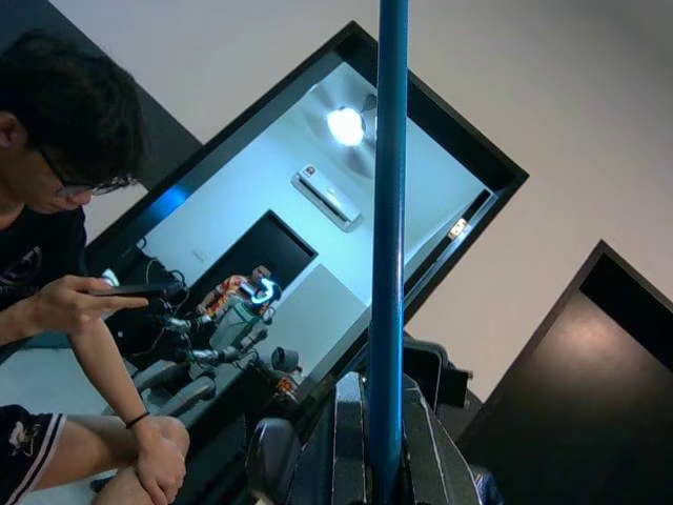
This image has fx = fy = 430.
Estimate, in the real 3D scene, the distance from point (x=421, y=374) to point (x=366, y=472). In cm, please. Just about 18.8cm.
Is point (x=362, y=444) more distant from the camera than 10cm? no
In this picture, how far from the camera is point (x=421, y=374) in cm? Approximately 25.1cm.
